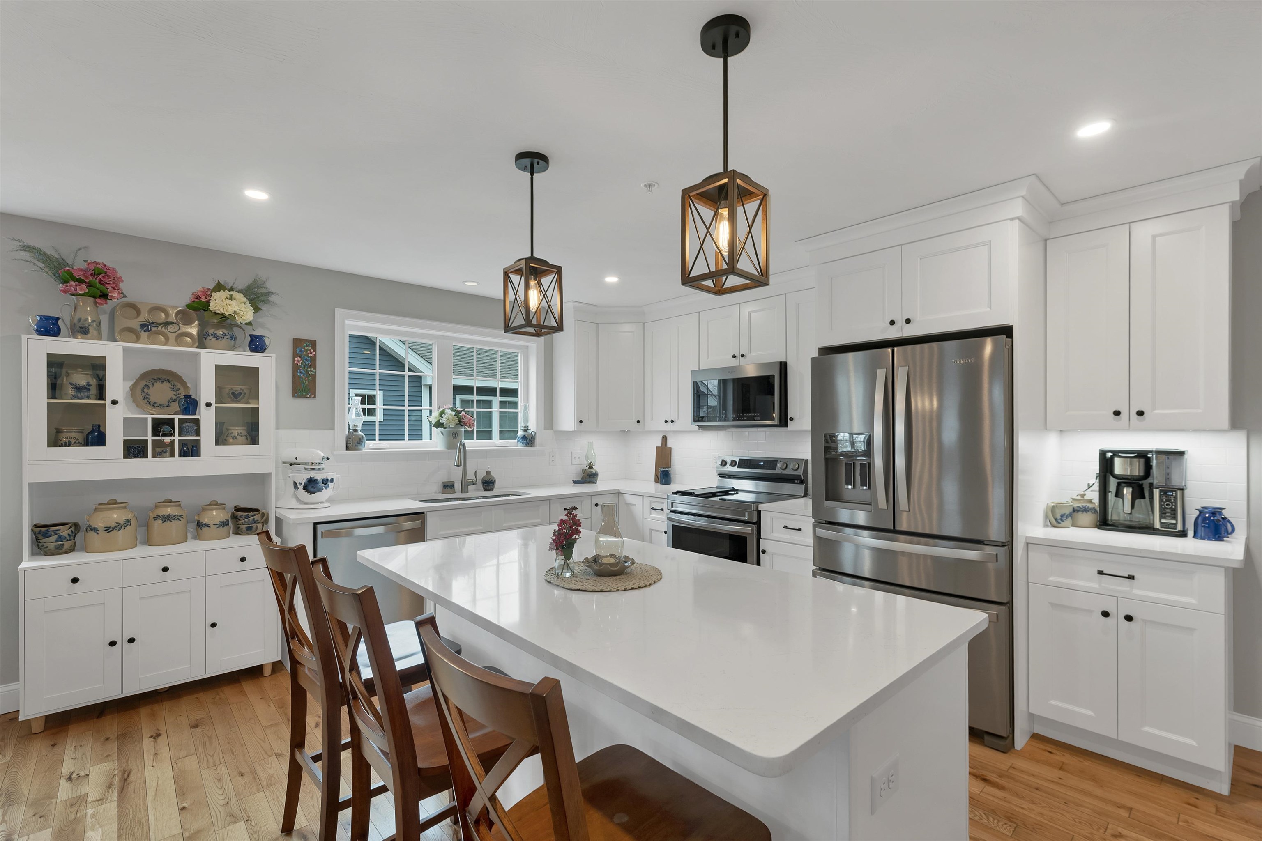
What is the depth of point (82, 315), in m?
2.621
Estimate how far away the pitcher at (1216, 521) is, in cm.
224.8
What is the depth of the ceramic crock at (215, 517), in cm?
295.9
